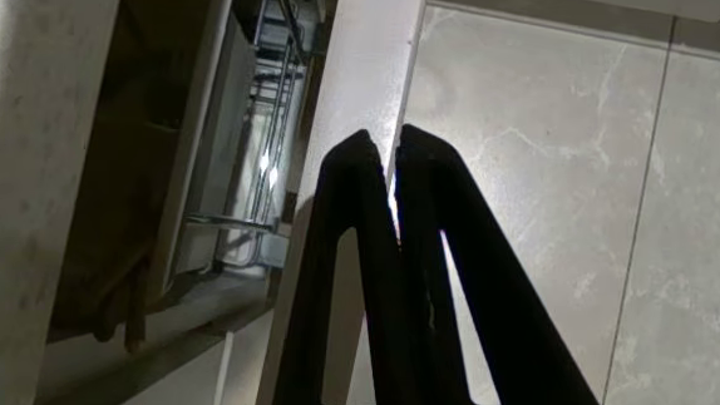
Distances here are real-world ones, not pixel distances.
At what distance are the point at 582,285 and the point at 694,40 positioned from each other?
0.308m

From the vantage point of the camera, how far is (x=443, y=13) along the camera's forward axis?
37.70 inches

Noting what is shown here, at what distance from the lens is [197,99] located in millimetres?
387

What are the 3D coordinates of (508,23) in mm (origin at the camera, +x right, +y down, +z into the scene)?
(169, -207, 955)

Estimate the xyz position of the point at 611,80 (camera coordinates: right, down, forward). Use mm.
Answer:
(285, -139, 950)

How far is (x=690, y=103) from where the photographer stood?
0.948 m

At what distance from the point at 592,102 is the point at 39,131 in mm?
878

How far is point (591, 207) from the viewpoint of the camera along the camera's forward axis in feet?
3.105

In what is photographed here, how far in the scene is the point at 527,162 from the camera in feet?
3.113

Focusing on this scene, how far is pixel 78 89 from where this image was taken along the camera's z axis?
0.495ft

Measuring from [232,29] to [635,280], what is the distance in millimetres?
669

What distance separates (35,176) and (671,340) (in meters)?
0.915

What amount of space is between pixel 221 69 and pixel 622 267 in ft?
2.177

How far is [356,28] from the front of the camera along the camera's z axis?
0.566 feet

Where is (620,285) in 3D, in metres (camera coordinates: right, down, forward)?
(0.293, 0.094, 0.944)

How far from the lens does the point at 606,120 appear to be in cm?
94.9

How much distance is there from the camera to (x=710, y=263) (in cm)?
94.4

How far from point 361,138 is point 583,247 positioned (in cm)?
83.0
